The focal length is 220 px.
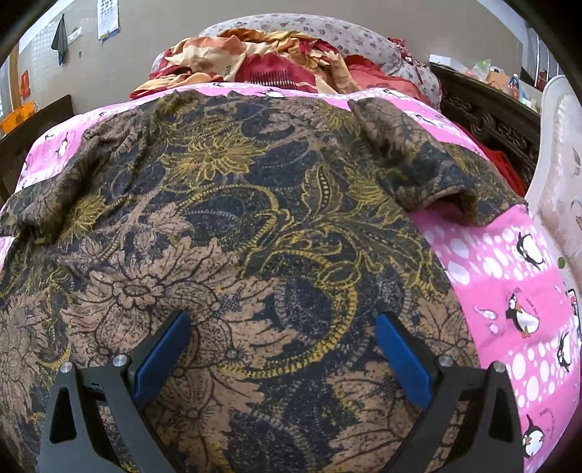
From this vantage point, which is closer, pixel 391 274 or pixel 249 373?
pixel 249 373

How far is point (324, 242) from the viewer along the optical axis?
0.462 ft

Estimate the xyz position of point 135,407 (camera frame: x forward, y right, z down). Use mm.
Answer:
(42, -43, 47)

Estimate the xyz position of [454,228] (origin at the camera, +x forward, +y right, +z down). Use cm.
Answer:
(16.5, 16.5, -1.9)

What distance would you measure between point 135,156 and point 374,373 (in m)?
0.277

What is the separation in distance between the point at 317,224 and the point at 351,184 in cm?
6.4

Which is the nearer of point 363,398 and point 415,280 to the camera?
point 363,398

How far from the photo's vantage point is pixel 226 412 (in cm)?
7.8

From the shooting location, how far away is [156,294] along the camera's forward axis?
0.369ft

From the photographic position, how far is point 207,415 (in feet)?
0.250

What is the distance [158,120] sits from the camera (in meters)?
0.210

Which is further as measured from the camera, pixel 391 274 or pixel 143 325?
pixel 391 274

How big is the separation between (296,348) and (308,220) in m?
0.086

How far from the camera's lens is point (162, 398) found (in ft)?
0.253

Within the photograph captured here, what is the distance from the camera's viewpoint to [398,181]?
0.542 feet

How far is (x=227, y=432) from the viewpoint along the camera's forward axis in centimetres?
7.1

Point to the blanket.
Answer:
[509, 276]

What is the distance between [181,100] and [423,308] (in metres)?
0.337
